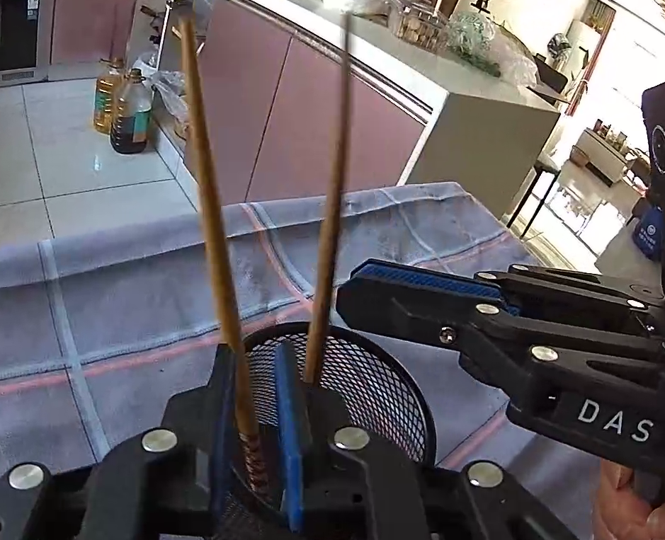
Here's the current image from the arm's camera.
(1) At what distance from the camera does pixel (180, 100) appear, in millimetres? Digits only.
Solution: 1415
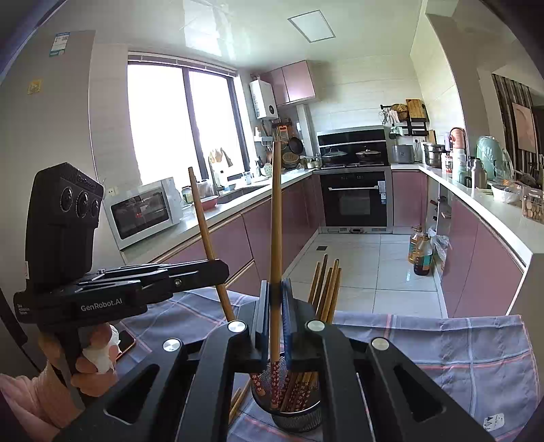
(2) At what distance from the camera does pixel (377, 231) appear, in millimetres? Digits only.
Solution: 2256
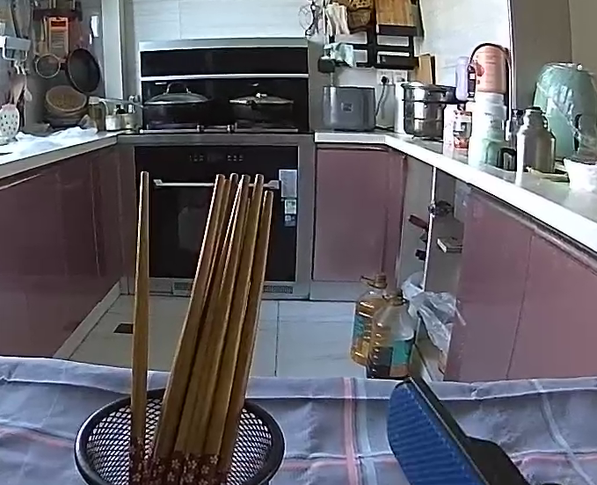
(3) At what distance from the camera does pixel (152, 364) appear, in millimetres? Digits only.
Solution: 1916
